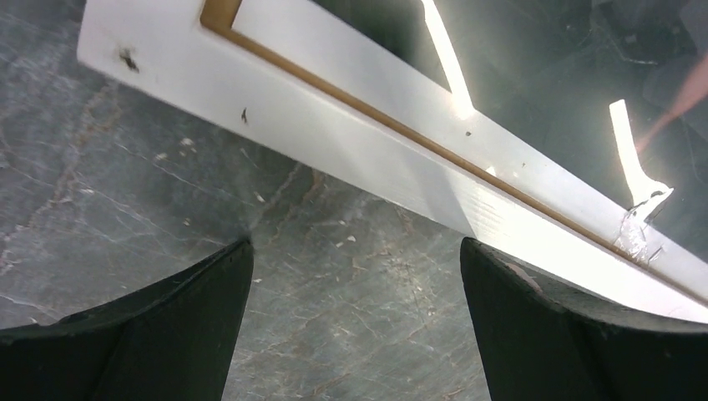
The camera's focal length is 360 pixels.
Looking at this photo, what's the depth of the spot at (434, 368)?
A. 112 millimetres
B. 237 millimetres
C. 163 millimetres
B
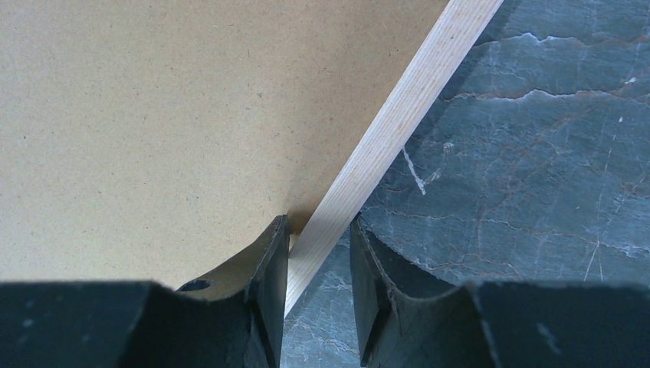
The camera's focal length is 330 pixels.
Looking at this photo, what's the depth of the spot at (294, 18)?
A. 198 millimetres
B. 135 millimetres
B
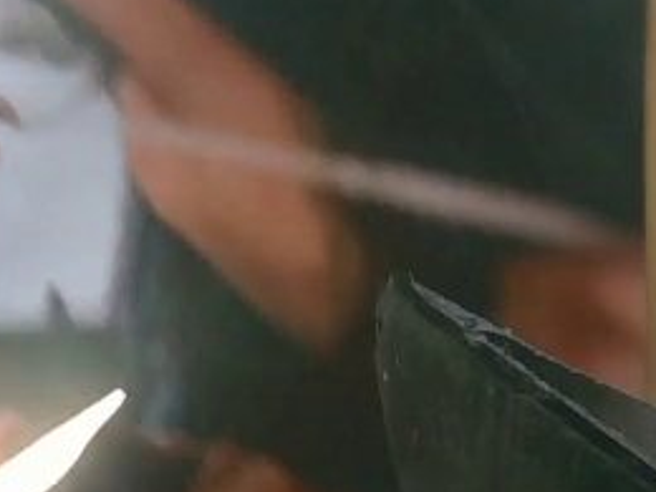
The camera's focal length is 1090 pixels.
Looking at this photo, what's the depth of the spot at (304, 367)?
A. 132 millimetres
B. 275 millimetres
B
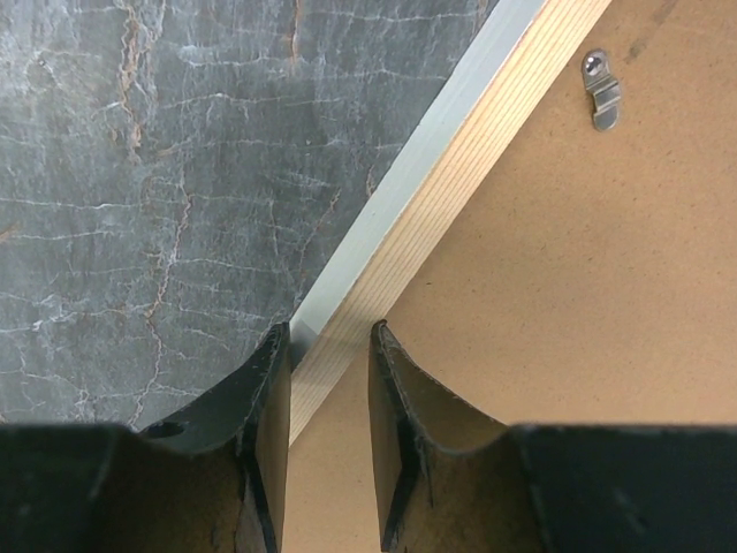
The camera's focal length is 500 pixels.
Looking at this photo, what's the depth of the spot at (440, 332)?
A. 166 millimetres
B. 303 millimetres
A
